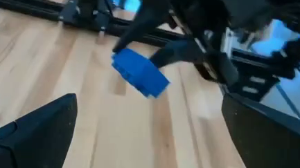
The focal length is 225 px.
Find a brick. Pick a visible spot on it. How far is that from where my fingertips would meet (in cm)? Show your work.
Where the fingertips would meet: pixel (154, 104), depth ≈ 11.0 cm
Brick: pixel (140, 73), depth ≈ 18.9 cm
Ahead = object depth − fingertip depth = 18.9 − 11.0 = 7.9 cm
Right of the fingertips ≈ -0.4 cm
Down from the fingertips ≈ -1.2 cm
Total distance = √(ahead² + right² + down²) = √(7.9² + (-0.4)² + (-1.2)²) = 8.0 cm
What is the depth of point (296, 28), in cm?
22.1
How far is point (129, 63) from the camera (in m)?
0.205
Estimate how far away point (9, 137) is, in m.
0.063
